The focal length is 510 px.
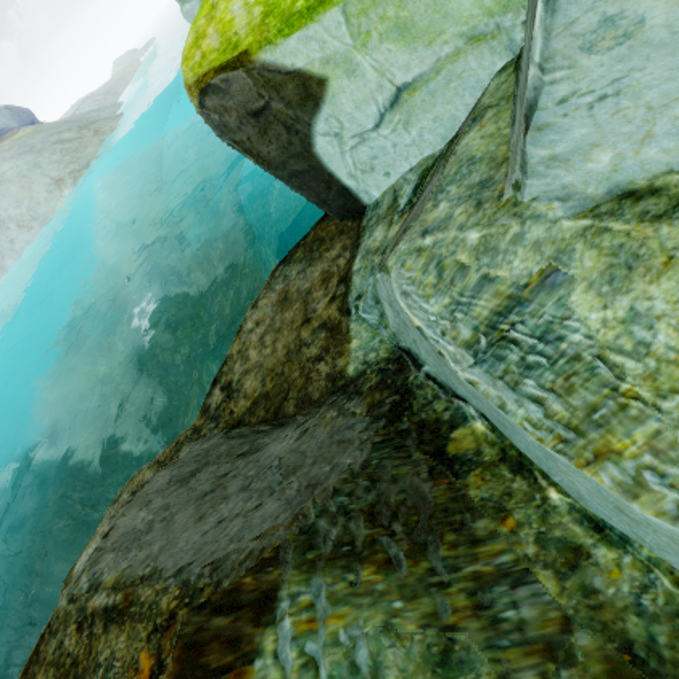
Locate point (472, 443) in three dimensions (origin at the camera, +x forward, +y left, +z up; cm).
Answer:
(172, -40, -31)

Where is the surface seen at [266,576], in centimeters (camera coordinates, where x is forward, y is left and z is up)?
(156, 22, -67)

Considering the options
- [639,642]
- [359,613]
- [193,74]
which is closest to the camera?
[639,642]

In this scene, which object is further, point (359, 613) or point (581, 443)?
point (359, 613)

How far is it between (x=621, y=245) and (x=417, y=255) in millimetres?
796

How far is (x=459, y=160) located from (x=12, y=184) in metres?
44.6

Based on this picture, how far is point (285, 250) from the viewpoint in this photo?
13599mm

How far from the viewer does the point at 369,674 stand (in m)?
1.31

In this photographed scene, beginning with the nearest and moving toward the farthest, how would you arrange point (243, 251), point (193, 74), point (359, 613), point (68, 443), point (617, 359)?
point (617, 359), point (359, 613), point (193, 74), point (243, 251), point (68, 443)

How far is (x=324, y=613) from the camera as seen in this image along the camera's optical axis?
1437 mm

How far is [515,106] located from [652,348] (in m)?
1.27

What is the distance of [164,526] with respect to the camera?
221 cm

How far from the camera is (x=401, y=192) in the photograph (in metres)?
2.98

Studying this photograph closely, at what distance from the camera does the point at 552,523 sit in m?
1.41

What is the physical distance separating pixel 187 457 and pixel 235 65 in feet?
7.76

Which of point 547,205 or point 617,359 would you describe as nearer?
point 617,359

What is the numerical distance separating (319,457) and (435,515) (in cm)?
60

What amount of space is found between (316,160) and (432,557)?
94.9 inches

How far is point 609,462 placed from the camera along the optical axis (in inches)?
49.2

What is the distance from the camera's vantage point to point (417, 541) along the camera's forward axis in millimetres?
1510

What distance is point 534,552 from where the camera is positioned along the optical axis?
1372 millimetres

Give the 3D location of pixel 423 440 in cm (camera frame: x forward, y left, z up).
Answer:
(184, -27, -33)

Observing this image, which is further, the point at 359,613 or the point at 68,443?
the point at 68,443
